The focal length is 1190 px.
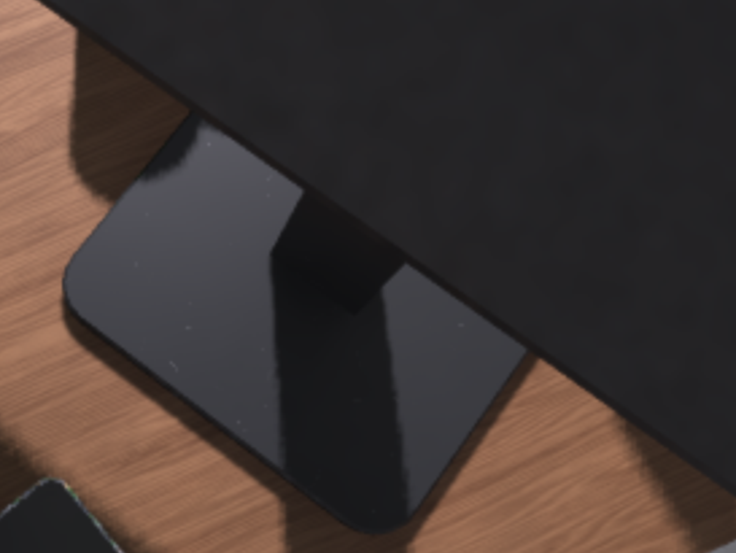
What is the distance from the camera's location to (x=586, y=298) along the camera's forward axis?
45.5cm

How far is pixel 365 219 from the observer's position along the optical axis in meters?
0.507

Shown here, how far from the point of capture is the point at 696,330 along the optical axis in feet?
1.411

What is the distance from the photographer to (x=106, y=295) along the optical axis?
0.614 meters

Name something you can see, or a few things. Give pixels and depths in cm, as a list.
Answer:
- monitor (656, 44): 32.2 cm

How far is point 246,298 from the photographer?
0.631 metres
